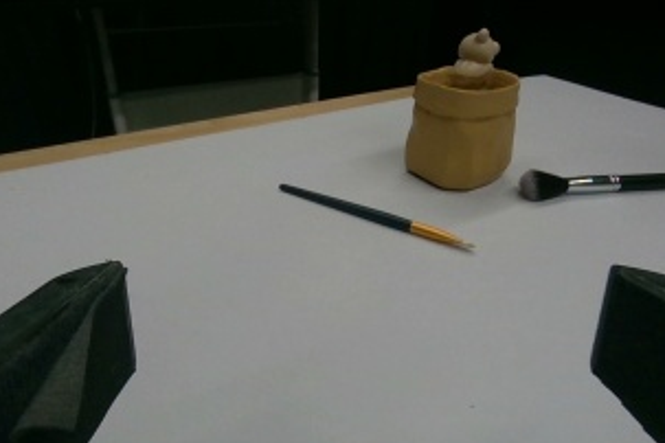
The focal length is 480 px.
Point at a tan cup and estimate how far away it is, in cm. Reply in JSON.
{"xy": [464, 126], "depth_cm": 33.8}
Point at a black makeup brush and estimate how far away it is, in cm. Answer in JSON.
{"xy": [606, 185], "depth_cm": 36.4}
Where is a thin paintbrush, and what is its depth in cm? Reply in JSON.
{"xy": [374, 213], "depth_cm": 33.0}
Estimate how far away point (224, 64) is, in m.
1.733
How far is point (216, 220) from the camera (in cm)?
33.0
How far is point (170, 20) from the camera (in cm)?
158.0
